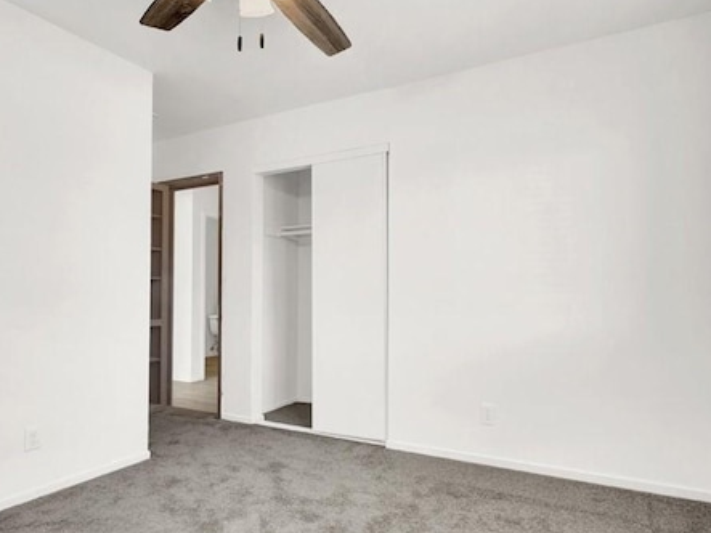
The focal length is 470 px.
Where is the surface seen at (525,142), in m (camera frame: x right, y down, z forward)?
(1.12, -0.82, 3.03)

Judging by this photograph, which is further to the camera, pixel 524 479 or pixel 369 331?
pixel 369 331

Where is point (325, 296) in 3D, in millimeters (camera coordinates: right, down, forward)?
(-239, 244, 3841)

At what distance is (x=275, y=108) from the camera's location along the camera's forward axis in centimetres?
405

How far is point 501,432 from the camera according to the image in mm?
3018

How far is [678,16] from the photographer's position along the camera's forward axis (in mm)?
2567

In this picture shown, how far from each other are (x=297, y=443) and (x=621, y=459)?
7.23 feet

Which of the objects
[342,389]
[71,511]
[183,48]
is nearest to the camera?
[71,511]

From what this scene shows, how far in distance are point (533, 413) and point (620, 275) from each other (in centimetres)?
101

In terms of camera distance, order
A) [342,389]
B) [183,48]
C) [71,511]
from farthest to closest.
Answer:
[342,389] → [183,48] → [71,511]

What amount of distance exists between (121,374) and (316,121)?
2408 mm

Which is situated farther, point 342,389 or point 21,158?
point 342,389

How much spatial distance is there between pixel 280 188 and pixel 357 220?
117cm

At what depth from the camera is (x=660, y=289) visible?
2.59m

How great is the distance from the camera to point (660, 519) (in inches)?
88.3

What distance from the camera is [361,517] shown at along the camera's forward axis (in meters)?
2.34

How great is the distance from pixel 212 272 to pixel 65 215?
136 inches

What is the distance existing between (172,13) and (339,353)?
2520mm

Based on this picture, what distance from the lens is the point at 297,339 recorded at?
15.6 ft

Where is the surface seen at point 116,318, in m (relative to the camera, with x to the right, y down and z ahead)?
(-1.56, 0.35, 3.18)

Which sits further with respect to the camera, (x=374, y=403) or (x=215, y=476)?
(x=374, y=403)

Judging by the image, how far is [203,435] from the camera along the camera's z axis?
3801mm

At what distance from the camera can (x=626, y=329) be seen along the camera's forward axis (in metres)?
2.66
